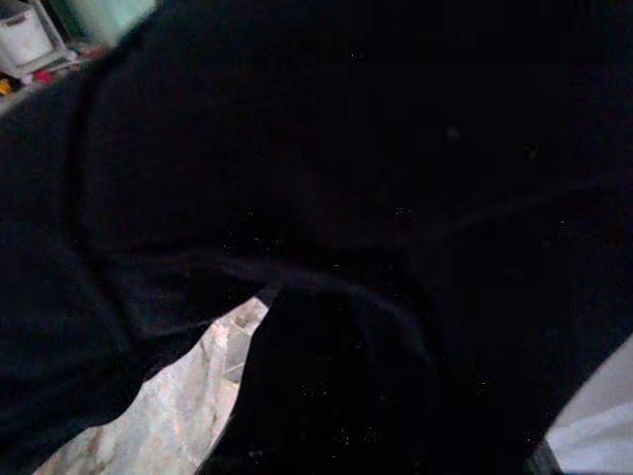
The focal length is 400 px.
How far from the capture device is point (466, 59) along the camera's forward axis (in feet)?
0.185

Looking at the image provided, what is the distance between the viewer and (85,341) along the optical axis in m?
0.075

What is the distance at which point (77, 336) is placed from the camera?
0.074 meters

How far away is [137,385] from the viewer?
9.3 centimetres

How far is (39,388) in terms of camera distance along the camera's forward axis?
0.078 m

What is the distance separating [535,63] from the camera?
0.055m

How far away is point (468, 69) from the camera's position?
0.185ft
